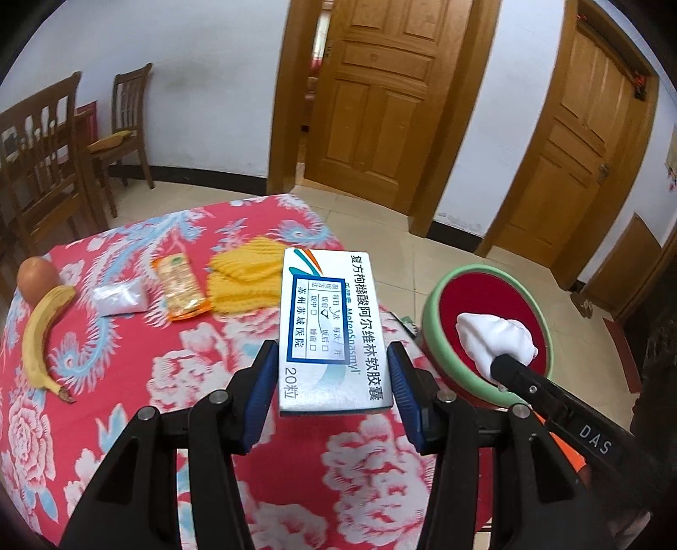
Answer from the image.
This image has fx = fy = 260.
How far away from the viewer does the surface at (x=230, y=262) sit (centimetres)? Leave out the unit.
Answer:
27.1
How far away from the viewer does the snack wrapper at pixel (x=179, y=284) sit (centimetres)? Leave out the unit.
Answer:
24.1
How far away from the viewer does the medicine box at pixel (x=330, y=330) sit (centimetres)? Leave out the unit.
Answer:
11.7
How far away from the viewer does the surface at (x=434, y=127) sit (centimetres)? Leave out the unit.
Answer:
119.4
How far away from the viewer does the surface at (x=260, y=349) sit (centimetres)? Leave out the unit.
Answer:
10.7
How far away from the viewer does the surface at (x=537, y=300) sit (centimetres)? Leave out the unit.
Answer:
127.2
